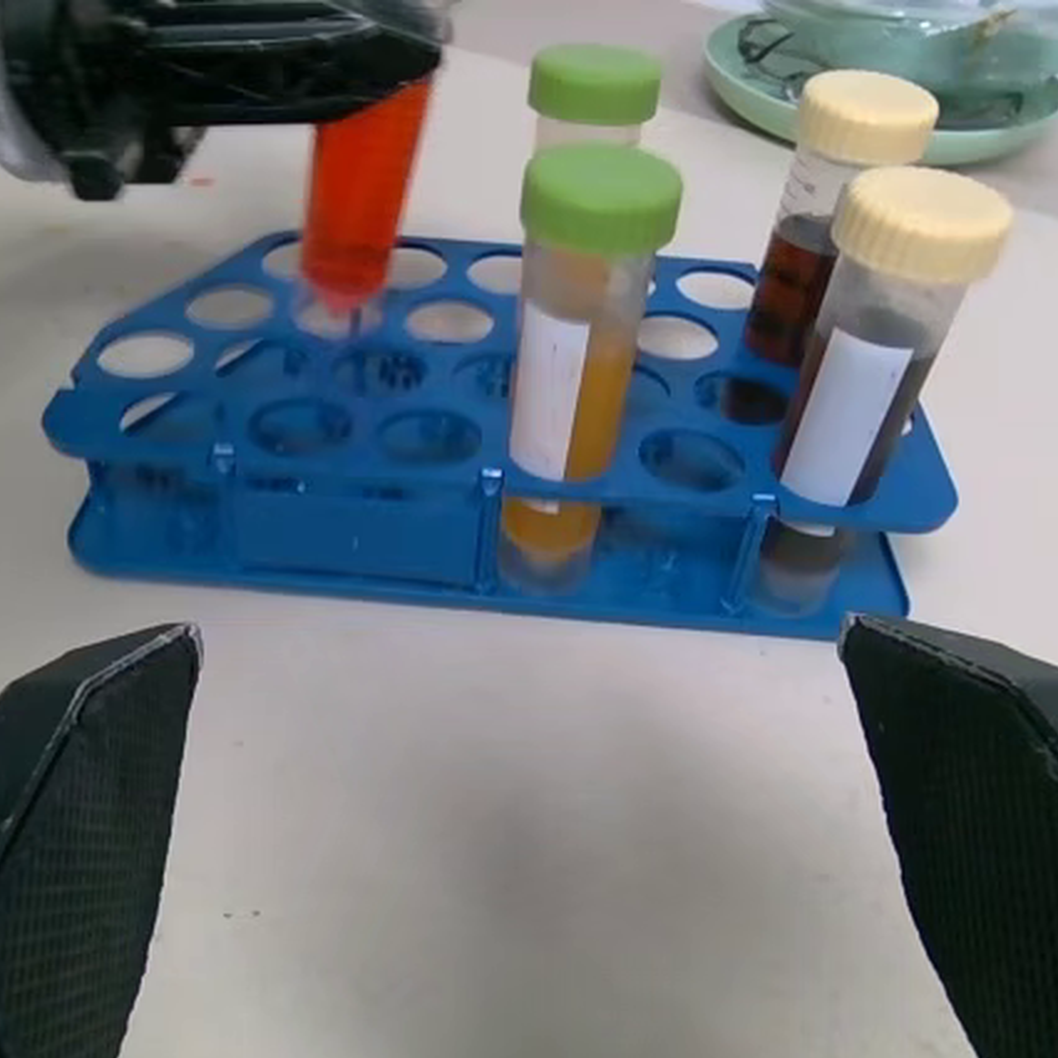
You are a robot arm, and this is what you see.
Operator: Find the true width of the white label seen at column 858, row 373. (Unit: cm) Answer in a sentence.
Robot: The white label seen at column 858, row 373 is approximately 1.7 cm in width.
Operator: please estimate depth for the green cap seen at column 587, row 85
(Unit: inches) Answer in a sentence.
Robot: The green cap seen at column 587, row 85 sits 9.6 in from the camera.
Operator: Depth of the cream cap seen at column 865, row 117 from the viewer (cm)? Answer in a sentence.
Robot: The cream cap seen at column 865, row 117 has a depth from the camera of 24.1 cm.
